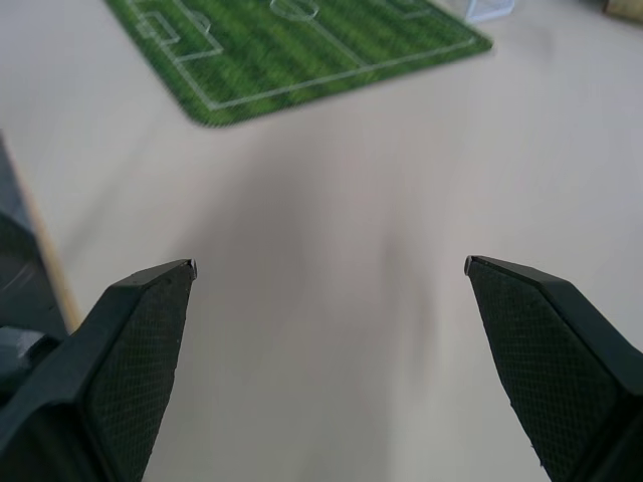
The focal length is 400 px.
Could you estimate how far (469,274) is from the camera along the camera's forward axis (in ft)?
0.343

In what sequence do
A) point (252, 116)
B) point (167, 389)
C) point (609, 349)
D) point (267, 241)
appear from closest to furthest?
point (609, 349) < point (167, 389) < point (267, 241) < point (252, 116)

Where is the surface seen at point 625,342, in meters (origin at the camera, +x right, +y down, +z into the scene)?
(0.048, 0.016, 0.061)

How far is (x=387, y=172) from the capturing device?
0.642 feet

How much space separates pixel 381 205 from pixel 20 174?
6.02 inches

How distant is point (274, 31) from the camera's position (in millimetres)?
269

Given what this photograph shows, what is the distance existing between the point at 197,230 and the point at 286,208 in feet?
0.128

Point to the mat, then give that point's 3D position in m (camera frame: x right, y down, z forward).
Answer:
[291,45], at (-0.016, -0.128, 0.261)

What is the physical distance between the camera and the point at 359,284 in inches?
6.08

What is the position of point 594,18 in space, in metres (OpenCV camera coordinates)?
(0.255, -0.203, 0.360)

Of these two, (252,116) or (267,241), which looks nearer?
(267,241)

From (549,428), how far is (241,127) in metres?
0.178

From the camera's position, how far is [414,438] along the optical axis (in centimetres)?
12.1

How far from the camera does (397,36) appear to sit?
0.292 metres

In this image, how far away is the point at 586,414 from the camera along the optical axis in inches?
2.39

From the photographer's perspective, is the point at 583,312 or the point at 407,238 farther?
the point at 407,238

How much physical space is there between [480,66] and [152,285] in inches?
11.19

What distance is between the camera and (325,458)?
11.3 centimetres
